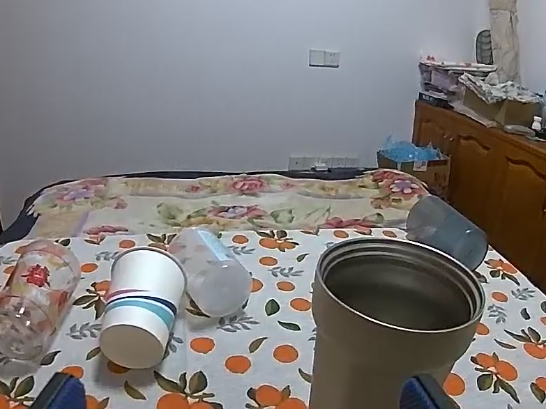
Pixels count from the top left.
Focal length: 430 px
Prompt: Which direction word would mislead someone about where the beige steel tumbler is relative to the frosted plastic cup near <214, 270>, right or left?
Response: left

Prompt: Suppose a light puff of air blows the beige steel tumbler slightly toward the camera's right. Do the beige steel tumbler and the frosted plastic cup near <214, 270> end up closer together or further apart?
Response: further apart

